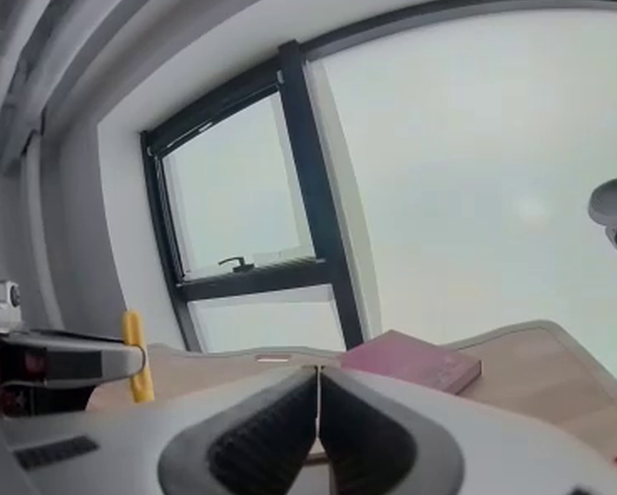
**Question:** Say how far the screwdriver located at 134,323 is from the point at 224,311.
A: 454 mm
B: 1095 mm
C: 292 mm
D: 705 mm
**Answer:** B: 1095 mm

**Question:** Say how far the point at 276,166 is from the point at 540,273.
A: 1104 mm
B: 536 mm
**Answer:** A: 1104 mm

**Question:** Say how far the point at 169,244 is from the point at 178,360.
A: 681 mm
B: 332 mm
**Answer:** A: 681 mm

